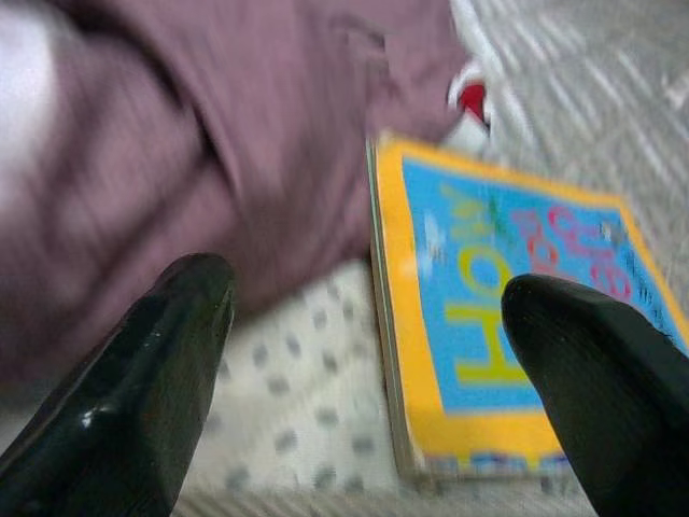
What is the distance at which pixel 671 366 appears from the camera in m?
0.06

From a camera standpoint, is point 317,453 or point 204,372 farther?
point 317,453

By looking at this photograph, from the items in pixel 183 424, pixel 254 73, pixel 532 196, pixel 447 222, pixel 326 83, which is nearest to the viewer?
pixel 183 424

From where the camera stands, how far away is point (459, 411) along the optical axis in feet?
0.55

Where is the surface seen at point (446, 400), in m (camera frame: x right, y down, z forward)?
(0.037, 0.054, 0.167)

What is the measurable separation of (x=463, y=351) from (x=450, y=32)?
0.26m

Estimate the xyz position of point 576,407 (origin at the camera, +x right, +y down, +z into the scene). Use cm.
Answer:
(4.0, 2.6, 7.6)

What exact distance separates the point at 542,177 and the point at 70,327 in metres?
0.29

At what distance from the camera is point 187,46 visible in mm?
137

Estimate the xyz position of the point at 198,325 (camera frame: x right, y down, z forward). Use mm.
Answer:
(-26, 12, 75)

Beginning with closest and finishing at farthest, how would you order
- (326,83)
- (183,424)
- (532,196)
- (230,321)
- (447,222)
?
(183,424)
(230,321)
(326,83)
(447,222)
(532,196)

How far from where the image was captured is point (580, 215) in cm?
27.0

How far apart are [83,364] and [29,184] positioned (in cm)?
5.4

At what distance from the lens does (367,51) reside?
0.929ft

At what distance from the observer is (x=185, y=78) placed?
0.13m

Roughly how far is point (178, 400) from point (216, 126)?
0.08 metres

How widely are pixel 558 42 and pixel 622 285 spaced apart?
1.221 feet

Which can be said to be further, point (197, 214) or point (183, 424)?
point (197, 214)

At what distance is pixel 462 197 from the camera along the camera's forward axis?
234mm

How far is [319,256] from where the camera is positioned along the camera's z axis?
173mm

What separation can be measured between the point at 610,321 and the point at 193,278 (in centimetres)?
7.2

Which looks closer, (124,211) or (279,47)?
(124,211)

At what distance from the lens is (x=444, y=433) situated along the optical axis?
16.0 centimetres
